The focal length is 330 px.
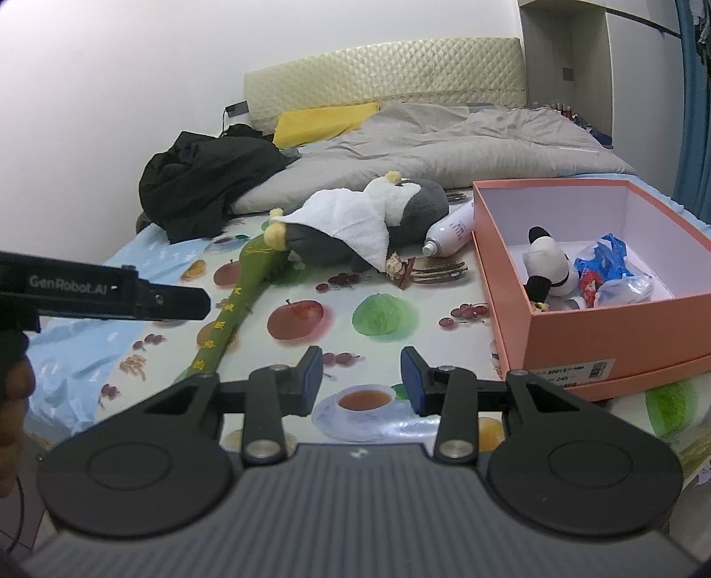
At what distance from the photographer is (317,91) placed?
1.84 m

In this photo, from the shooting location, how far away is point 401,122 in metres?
1.18

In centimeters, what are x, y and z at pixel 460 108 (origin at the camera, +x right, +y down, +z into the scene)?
(55.3, -93.3, 161.8)

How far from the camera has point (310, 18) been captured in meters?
1.63

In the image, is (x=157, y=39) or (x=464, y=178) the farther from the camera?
(x=157, y=39)

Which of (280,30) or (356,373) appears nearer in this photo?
(356,373)

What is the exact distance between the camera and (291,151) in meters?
1.30

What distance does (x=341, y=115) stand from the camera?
176.9cm

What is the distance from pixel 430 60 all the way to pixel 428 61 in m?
0.01

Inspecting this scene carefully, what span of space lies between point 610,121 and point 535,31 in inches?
29.42

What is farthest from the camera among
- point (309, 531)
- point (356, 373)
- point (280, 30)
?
point (280, 30)

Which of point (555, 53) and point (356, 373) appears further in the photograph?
point (555, 53)

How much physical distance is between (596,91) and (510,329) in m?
2.09

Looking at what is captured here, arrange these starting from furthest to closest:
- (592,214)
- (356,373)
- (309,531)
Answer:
1. (592,214)
2. (356,373)
3. (309,531)

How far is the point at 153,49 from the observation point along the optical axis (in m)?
1.40

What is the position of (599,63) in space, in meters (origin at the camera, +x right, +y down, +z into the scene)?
(1.412, -1.257, 1.254)

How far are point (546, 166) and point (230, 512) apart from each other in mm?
927

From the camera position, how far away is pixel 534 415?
6.3 cm

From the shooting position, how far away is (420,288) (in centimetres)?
47.7

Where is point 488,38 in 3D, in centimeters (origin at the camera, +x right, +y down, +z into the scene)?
(78.3, -146.3, 154.3)

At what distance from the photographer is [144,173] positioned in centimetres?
78.5

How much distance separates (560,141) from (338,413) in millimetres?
1190

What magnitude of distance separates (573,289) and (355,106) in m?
1.82
